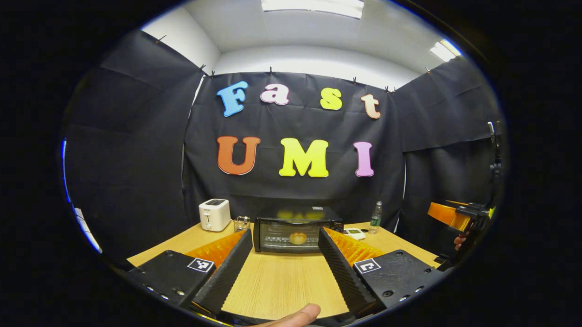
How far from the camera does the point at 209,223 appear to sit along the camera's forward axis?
56.9cm

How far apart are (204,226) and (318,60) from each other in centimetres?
171.9

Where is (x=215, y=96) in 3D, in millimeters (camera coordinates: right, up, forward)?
(-589, 606, 950)

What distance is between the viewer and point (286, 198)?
890mm

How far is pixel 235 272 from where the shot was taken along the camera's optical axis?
76 millimetres

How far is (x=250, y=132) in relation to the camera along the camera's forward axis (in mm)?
944

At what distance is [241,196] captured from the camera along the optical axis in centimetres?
87.8

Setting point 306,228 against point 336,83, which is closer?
point 306,228

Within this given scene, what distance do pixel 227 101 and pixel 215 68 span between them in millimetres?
635

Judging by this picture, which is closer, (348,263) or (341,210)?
(348,263)

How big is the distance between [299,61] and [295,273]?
66.80 inches

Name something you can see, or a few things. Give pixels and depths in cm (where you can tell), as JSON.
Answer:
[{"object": "pale wooden table", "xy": [281, 283]}, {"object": "white toaster", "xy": [214, 214], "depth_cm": 58.0}, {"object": "round bun", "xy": [297, 237], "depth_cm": 47.9}]

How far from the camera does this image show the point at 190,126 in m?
0.862

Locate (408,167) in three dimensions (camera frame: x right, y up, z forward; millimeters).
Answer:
(879, -28, 853)

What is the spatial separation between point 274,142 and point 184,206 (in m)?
0.838

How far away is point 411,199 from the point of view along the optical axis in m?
0.801

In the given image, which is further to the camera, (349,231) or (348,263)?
(349,231)

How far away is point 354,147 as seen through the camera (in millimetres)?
965
